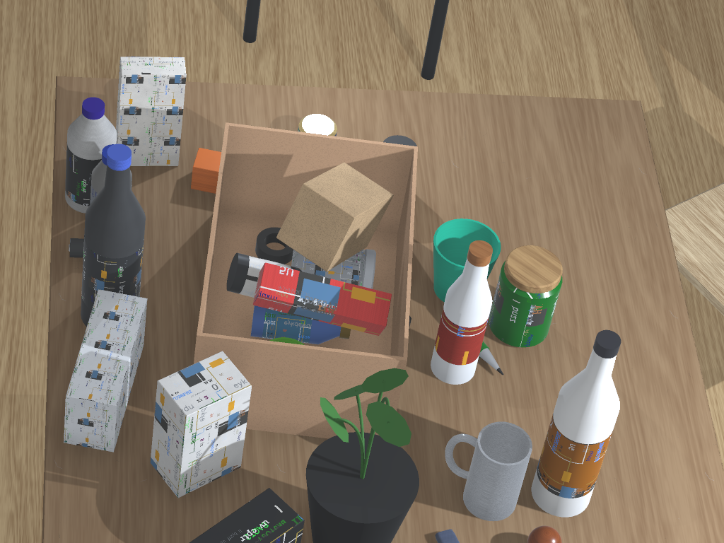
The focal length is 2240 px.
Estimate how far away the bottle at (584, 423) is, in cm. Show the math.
Real span ≈ 7.4 cm
Edges: (553, 413), (611, 432)
Apparent span = √((611 − 553)² + (432 − 413)²) = 61 px
Depth = focal length × real span ÷ apparent span = 2240 × 7.4 ÷ 61 = 271.7 cm
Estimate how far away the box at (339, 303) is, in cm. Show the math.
Real span ≈ 17.3 cm
Edges: (257, 283), (387, 315)
Apparent span = √((387 − 257)² + (315 − 283)²) = 134 px
Depth = focal length × real span ÷ apparent span = 2240 × 17.3 ÷ 134 = 289.2 cm
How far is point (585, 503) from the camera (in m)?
2.824
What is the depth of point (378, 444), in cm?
271.2
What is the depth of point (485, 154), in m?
3.258
